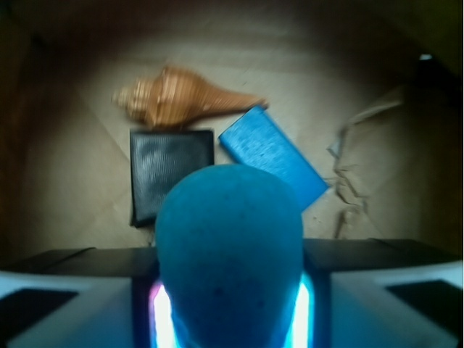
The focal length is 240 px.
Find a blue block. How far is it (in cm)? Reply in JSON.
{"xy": [254, 141], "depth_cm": 13.2}
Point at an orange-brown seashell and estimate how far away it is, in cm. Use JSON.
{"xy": [179, 97], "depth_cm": 12.0}
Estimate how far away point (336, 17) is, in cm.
12.9
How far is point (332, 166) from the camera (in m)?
0.14
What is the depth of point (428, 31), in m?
0.10
